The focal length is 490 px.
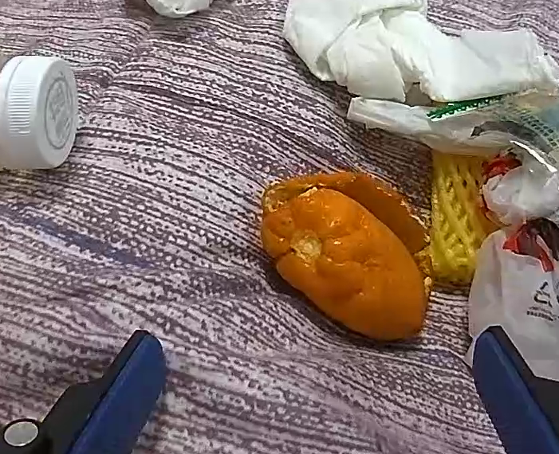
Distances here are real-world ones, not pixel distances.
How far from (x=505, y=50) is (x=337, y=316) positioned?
0.15m

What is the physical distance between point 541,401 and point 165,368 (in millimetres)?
94

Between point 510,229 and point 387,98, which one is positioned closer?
point 510,229

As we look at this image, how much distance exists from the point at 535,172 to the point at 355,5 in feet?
0.37

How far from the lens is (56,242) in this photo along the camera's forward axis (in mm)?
153

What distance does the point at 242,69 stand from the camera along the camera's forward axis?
0.21m

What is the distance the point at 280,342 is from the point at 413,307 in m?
0.05

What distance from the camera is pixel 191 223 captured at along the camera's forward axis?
0.543 feet

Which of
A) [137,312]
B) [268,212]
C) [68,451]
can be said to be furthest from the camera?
[268,212]

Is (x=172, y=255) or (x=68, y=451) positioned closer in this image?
(x=68, y=451)

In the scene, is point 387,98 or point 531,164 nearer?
point 531,164

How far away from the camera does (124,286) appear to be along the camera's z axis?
0.15 metres

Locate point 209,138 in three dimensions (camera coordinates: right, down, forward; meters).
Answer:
(-0.028, -0.034, 0.188)

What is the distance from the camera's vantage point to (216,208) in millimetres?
172

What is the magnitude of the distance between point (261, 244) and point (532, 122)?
4.49 inches

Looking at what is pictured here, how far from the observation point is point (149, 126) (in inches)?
7.23

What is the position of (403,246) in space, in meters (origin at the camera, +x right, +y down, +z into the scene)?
(0.043, 0.007, 0.168)

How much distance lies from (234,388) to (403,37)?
6.57 inches

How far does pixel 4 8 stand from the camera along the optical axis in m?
0.25

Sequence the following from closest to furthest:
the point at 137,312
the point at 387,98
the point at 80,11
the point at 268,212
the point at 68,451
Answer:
the point at 68,451, the point at 137,312, the point at 268,212, the point at 387,98, the point at 80,11

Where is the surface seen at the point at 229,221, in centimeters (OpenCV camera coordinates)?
(-1.8, -0.2, 17.1)

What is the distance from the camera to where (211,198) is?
0.17 metres

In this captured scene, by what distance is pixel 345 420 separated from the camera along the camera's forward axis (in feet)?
0.40
